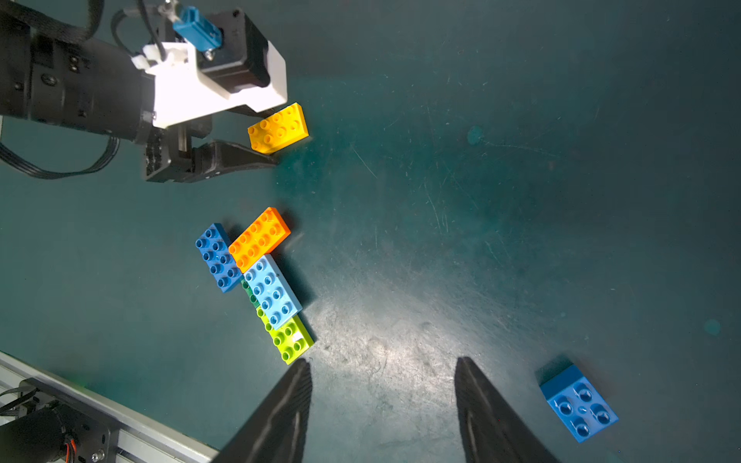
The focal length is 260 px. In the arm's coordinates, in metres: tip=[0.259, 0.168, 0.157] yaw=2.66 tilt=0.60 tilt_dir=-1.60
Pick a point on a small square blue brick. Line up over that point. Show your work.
Small square blue brick: at (579, 403)
Where the gripper would land: (420, 300)
Error right in the image ≈ 0.117 m
Error up in the image ≈ -0.060 m
Image right, in the arm's axes = (cos(yaw), sin(yaw)) = (cos(2.66), sin(2.66)) = (-0.886, 0.463)
Image up, in the arm's axes = (-sin(yaw), cos(yaw)) = (-0.463, -0.886)
Move = error right × image right + error up × image up = 0.117 × (-0.886, 0.463) + (-0.060) × (-0.463, -0.886) = (-0.076, 0.107) m
Target = tip + move = (0.259, 0.168) + (-0.076, 0.107) = (0.183, 0.275) m
Length of the move = √((-0.076)² + 0.107²) = 0.131 m
Lined up before the move (within 0.02 m)? 0.131 ≥ 0.02, so no
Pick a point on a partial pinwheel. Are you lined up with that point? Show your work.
Partial pinwheel: at (256, 276)
Where the gripper would land: (420, 300)
Error right in the image ≈ -0.166 m
Error up in the image ≈ 0.016 m
Image right, in the arm's axes = (cos(yaw), sin(yaw)) = (cos(2.66), sin(2.66)) = (-0.886, 0.463)
Image up, in the arm's axes = (-sin(yaw), cos(yaw)) = (-0.463, -0.886)
Move = error right × image right + error up × image up = -0.166 × (-0.886, 0.463) + 0.016 × (-0.463, -0.886) = (0.140, -0.091) m
Target = tip + move = (0.259, 0.168) + (0.140, -0.091) = (0.399, 0.077) m
Length of the move = √(0.140² + (-0.091)²) = 0.167 m
Lined up (within 0.02 m)? 0.167 ≥ 0.02, so no
